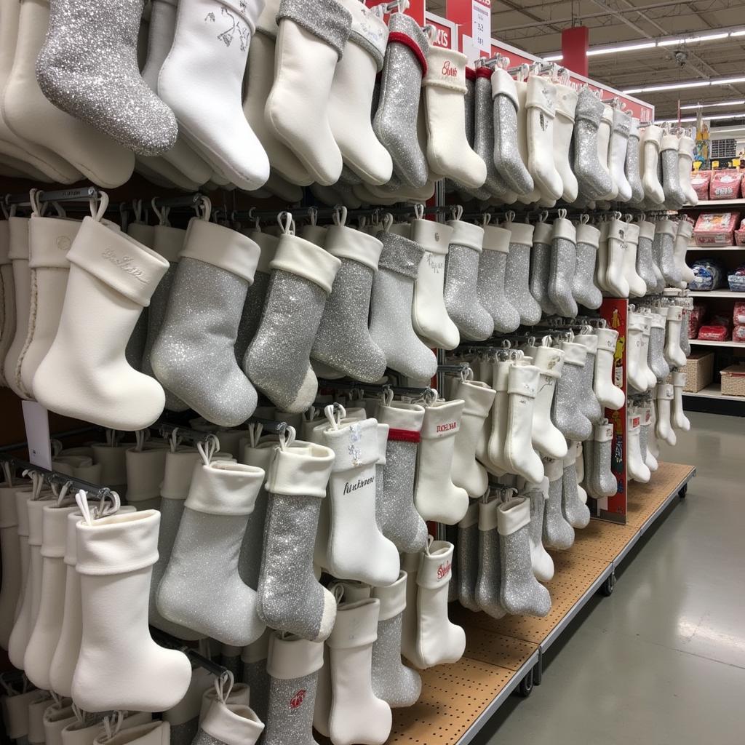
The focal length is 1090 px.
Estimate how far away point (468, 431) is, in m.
3.495
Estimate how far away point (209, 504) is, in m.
2.500
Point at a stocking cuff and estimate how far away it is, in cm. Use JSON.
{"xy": [118, 260], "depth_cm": 229.2}
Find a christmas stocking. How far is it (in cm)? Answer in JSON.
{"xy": [102, 344], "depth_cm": 228.4}
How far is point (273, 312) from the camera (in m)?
2.585
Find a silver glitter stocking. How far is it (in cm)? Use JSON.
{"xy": [402, 100], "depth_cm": 290.5}
